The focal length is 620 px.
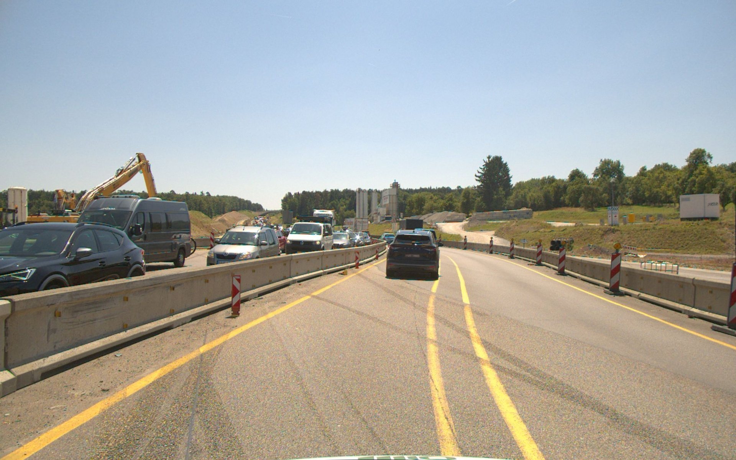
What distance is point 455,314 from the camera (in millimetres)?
11568

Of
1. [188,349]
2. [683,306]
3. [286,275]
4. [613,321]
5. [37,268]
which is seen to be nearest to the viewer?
[188,349]

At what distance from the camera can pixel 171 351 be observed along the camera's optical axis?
295 inches

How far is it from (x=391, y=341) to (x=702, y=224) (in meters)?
78.3

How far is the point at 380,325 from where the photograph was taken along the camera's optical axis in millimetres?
9951

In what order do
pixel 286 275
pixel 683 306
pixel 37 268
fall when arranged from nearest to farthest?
1. pixel 37 268
2. pixel 683 306
3. pixel 286 275

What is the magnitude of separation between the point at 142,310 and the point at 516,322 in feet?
20.0

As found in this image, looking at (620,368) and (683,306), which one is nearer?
(620,368)

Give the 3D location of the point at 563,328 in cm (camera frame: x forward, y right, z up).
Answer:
(1020, 312, -160)

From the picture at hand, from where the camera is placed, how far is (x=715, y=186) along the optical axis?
14.8 meters

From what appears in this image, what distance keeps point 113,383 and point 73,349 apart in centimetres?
114

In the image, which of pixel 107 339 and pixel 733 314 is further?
pixel 733 314

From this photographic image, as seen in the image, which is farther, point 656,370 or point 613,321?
point 613,321

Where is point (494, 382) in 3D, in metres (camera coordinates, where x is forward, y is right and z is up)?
(6.43, 1.25, -1.54)

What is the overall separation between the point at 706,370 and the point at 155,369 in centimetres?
622

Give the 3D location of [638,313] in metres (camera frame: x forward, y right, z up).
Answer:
(13.10, 5.60, -1.76)

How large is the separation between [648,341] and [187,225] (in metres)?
19.0

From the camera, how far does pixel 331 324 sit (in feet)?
33.0

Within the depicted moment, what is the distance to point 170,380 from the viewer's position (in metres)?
6.17

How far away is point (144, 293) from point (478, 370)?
4.64m

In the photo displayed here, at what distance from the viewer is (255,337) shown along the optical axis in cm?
871

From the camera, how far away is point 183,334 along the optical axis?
879cm

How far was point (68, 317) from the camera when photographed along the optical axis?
660cm
